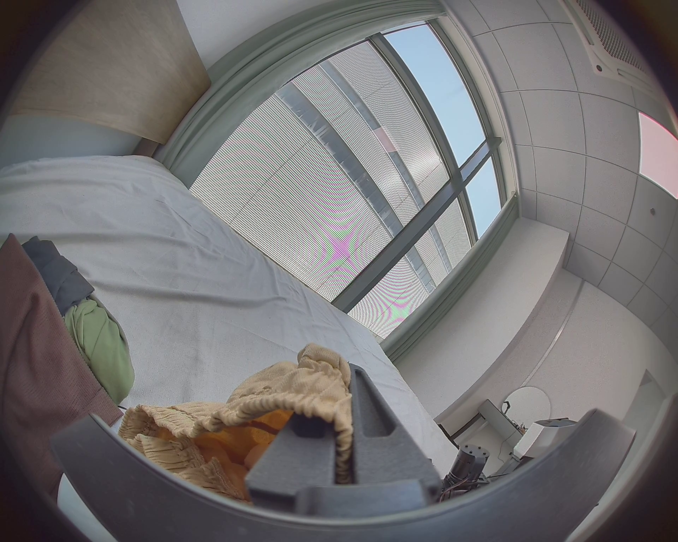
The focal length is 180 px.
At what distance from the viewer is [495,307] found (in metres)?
1.610

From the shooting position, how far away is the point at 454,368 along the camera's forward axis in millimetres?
1545

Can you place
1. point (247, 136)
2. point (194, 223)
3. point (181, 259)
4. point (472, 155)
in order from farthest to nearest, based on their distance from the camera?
point (472, 155) > point (247, 136) > point (194, 223) > point (181, 259)

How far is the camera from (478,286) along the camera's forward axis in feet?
6.159

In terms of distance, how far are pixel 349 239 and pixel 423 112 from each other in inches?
48.54

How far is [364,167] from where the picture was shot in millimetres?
1180

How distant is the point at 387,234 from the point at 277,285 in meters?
1.058

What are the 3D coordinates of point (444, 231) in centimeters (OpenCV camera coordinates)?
(105.6, -39.6, 164.7)

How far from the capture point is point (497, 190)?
182.3cm

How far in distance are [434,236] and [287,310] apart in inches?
59.89

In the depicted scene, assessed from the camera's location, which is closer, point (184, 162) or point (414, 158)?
point (184, 162)

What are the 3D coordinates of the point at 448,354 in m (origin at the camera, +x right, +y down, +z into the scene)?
(1.177, 0.886, 1.669)

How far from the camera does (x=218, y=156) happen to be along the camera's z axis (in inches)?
31.37

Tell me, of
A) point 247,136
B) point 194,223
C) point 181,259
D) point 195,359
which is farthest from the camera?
point 247,136

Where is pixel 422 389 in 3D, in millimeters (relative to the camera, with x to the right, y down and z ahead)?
(874, 1235, 1609)

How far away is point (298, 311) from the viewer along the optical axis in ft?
2.527

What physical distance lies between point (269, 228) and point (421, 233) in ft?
3.883

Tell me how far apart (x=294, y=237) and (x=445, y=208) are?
4.278ft

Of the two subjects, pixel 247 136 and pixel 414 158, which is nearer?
pixel 247 136

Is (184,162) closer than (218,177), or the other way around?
(184,162)

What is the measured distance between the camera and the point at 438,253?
172.3cm

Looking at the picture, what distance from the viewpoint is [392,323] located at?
6.054 feet

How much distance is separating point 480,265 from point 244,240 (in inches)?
95.61
